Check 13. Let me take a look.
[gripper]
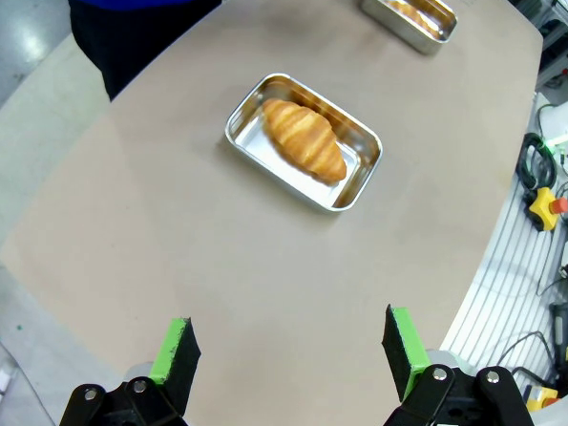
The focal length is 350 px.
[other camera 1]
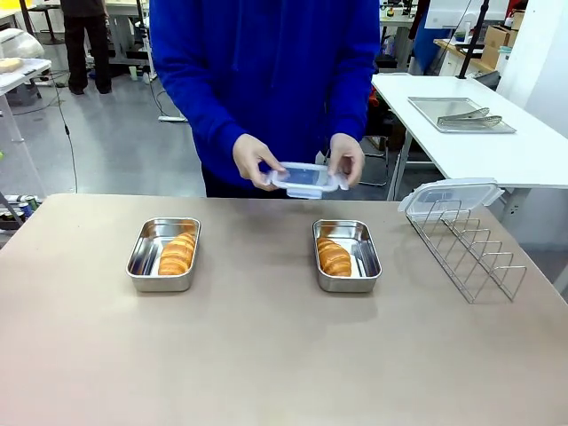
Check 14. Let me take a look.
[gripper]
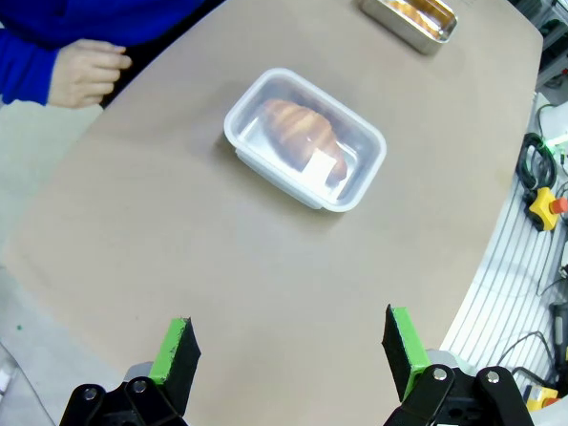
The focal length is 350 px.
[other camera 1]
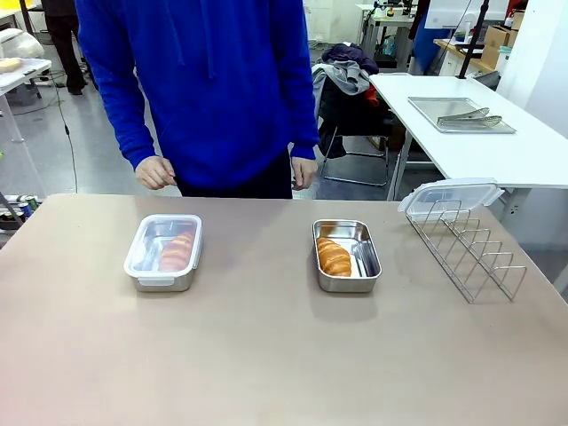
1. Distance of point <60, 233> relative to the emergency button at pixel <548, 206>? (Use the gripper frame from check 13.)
about 96.7 centimetres
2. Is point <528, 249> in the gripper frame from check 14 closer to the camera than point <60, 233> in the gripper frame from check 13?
no
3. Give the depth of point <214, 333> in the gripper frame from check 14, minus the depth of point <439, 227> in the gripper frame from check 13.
-8.9 centimetres
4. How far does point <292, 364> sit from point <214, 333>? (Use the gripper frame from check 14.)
about 10.5 centimetres
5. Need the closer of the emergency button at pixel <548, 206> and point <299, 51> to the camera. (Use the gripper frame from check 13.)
point <299, 51>
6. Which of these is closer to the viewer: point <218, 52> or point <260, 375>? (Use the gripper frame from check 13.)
point <260, 375>
